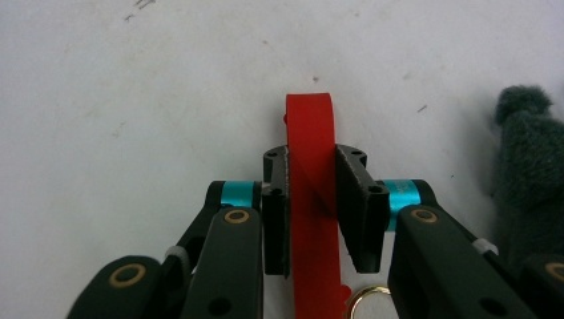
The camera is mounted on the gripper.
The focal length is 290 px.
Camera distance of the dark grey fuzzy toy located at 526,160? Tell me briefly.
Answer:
Measured from the camera, the dark grey fuzzy toy located at 526,160 is 0.091 metres away.
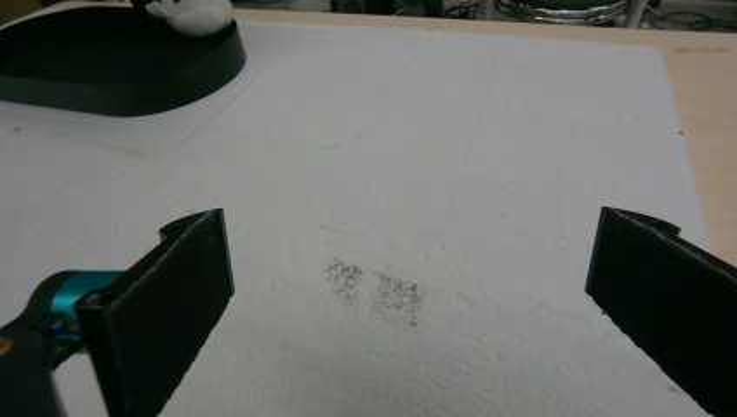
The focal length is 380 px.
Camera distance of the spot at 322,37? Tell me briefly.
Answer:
Measured from the camera, the spot at 322,37 is 0.392 metres away.
